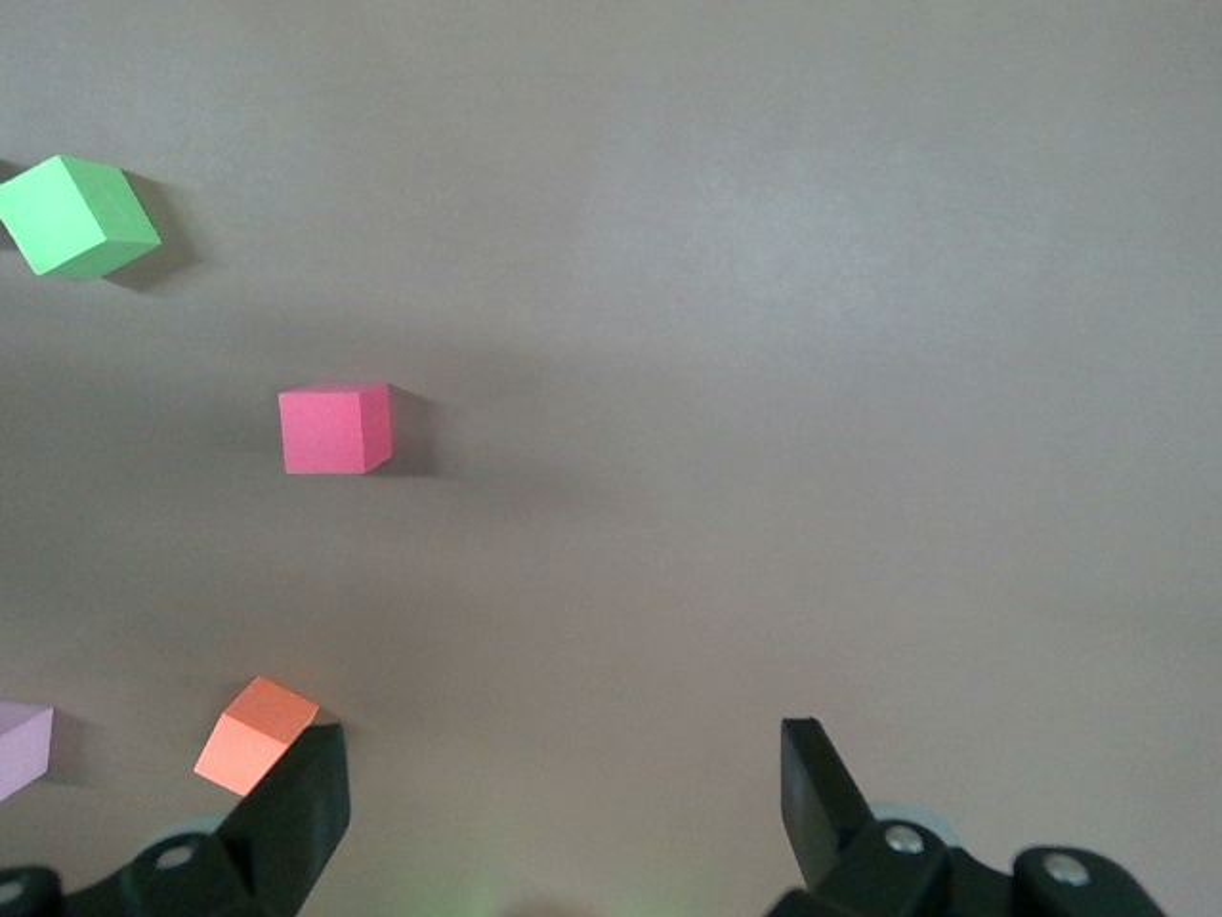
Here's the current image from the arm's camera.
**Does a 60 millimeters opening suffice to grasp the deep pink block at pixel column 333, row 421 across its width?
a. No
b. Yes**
a

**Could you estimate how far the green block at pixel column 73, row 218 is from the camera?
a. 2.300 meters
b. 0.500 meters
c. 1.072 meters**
b

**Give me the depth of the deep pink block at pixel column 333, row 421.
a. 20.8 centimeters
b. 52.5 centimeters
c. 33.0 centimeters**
b

